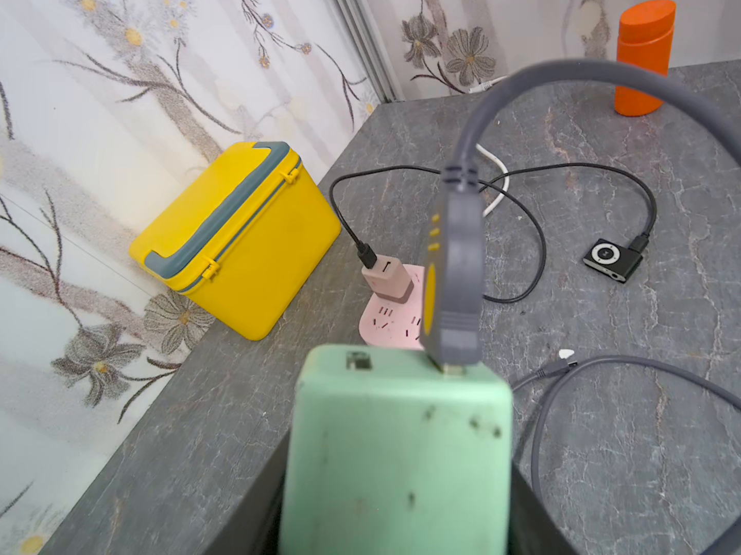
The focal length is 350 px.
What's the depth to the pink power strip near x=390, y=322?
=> 361 mm
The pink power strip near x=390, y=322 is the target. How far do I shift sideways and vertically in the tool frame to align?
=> right by 4 mm / down by 145 mm
